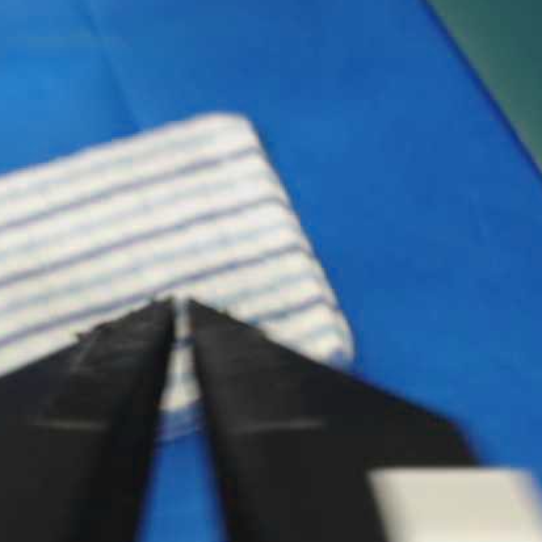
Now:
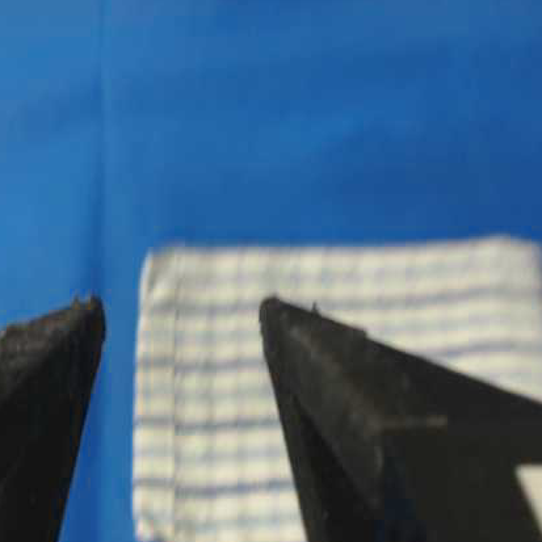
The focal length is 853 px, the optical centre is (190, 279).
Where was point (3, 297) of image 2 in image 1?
out of view
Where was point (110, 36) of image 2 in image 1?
out of view
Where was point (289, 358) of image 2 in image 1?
on the gripper
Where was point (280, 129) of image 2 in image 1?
out of view
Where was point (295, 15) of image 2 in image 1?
out of view
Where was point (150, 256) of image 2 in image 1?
out of view
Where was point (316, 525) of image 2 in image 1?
on the gripper
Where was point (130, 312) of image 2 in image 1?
out of view
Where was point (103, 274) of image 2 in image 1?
out of view
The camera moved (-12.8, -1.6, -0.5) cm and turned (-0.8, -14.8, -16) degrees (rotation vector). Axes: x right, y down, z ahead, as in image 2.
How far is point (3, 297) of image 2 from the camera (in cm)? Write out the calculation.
Match in image 1: out of view, so can't triangulate
Depth by eye ≈ 43.3 cm
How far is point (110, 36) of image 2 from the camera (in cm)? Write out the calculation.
Match in image 1: out of view, so can't triangulate
Depth by eye ≈ 51.4 cm
